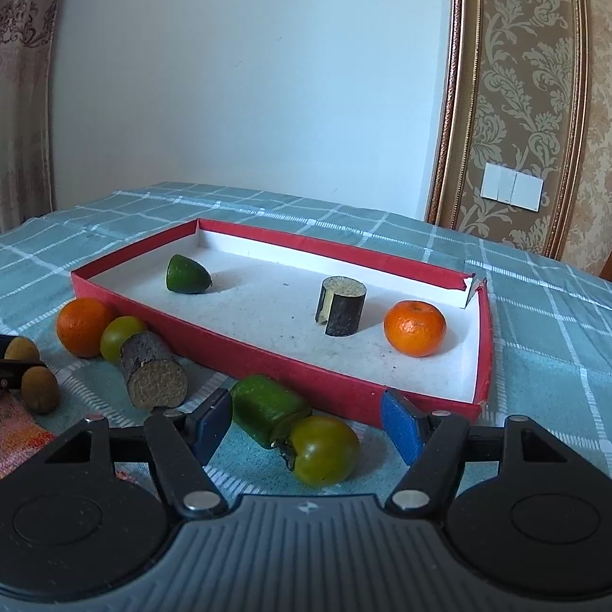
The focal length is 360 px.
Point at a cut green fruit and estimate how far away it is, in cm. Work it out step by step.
Position in the image: (187, 275)
Edge pixels: (182, 294), (195, 260)
Apparent span = sqrt((195 - 182)^2 + (294 - 260)^2) = 36 px
Physical span ≈ 3.0 cm
Distance from the camera = focal length * physical span / apparent span = 360 * 3.0 / 36 = 30.0 cm
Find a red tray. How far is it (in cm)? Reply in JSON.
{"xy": [310, 379], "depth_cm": 18.3}
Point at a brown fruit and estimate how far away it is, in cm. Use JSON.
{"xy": [23, 348], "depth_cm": 17.4}
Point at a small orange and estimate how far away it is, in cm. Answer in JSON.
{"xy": [414, 327], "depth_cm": 23.5}
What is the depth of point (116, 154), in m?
0.910
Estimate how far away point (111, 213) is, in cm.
52.4
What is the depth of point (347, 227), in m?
0.534
